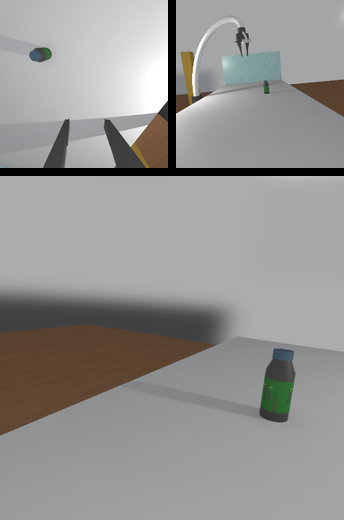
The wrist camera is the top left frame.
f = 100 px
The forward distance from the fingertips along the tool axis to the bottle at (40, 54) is 8.9 inches.
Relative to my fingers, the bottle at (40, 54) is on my left.
